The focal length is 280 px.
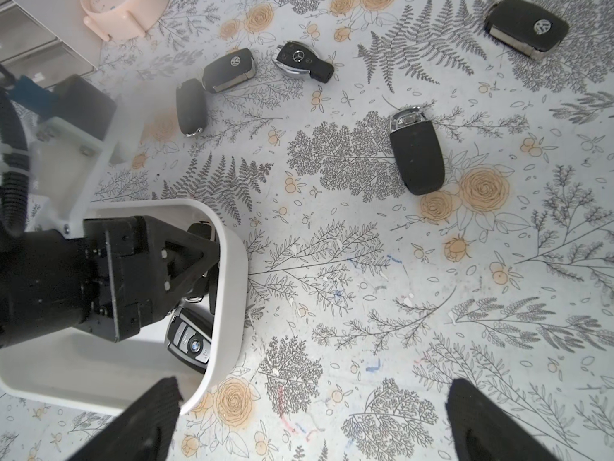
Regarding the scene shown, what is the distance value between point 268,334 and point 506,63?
329 millimetres

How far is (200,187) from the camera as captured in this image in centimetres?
32.7

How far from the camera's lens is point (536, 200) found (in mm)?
229

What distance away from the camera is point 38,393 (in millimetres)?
241

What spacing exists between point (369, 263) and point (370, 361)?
0.079 m

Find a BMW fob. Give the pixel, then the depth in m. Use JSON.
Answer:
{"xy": [190, 342], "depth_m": 0.263}

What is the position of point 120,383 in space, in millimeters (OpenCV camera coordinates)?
(-178, 136, 267)

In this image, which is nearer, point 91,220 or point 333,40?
point 91,220

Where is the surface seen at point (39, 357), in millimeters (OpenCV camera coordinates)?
(-276, 122, 290)

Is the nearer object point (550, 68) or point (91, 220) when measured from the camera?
point (91, 220)

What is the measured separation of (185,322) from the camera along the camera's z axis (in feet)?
0.894

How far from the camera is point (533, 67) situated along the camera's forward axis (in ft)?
0.832

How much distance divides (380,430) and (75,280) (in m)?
0.239

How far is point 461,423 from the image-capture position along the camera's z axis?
0.282 ft

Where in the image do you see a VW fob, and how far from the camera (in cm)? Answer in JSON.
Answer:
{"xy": [528, 25], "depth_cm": 24.8}

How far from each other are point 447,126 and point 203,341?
296 mm

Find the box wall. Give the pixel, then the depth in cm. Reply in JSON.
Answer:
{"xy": [229, 288], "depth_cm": 22.8}

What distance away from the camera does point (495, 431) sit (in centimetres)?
7.0

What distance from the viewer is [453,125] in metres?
0.262

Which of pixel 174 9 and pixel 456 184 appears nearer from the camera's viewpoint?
pixel 456 184
